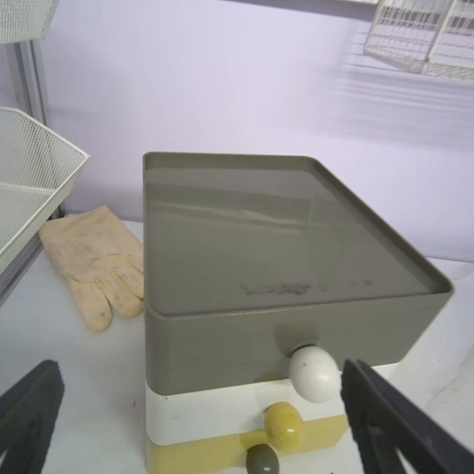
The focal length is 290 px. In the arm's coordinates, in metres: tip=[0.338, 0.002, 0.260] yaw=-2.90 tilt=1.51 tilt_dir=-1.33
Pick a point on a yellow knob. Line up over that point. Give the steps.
Yellow knob: at (284, 423)
Going straight down, the gripper lands: below the image
Error right in the image ≈ 0.072 m
Error up in the image ≈ 0.048 m
Image right, in the arm's axes = (cos(yaw), sin(yaw)) = (cos(-2.90), sin(-2.90)) = (-0.971, -0.239)
Image up, in the arm's axes = (-sin(yaw), cos(yaw)) = (0.239, -0.971)
Move = error right × image right + error up × image up = 0.072 × (-0.971, -0.239) + 0.048 × (0.239, -0.971) = (-0.058, -0.064) m
New position = tip + move = (0.338, 0.002) + (-0.058, -0.064) = (0.280, -0.062) m
Distance to move = √((-0.058)² + (-0.064)²) = 0.086 m
Lined up to begin with (within 0.02 m)? 0.086 ≥ 0.02, so no
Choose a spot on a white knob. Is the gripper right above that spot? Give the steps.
White knob: at (312, 378)
Going straight down, the gripper lands: below the image
Error right in the image ≈ 0.069 m
Error up in the image ≈ 0.041 m
Image right, in the arm's axes = (cos(yaw), sin(yaw)) = (cos(-2.90), sin(-2.90)) = (-0.971, -0.239)
Image up, in the arm's axes = (-sin(yaw), cos(yaw)) = (0.239, -0.971)
Move = error right × image right + error up × image up = 0.069 × (-0.971, -0.239) + 0.041 × (0.239, -0.971) = (-0.057, -0.056) m
New position = tip + move = (0.338, 0.002) + (-0.057, -0.056) = (0.281, -0.054) m
Distance to move = √((-0.057)² + (-0.056)²) = 0.080 m
Lined up (within 0.02 m)? 0.080 ≥ 0.02, so no
